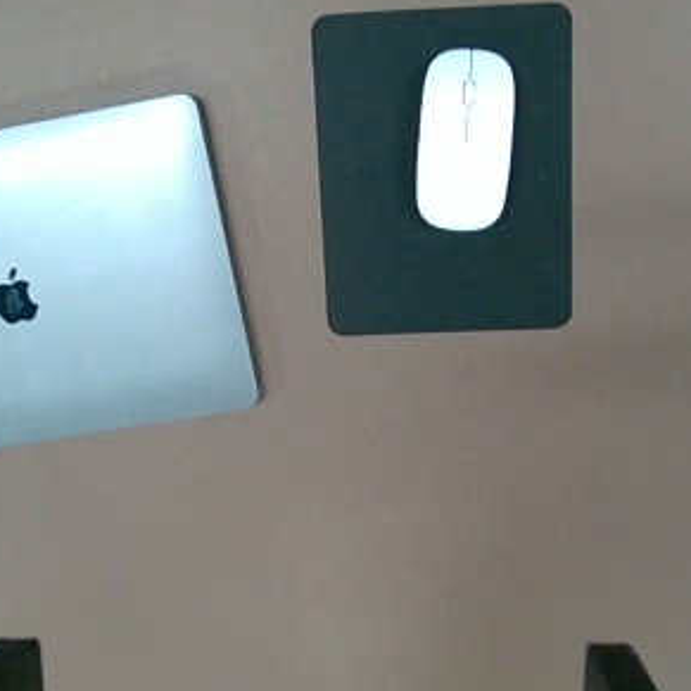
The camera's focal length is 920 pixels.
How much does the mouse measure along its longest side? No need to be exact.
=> ~11 cm
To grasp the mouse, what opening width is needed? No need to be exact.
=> ~6 cm
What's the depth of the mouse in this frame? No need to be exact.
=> ~57 cm
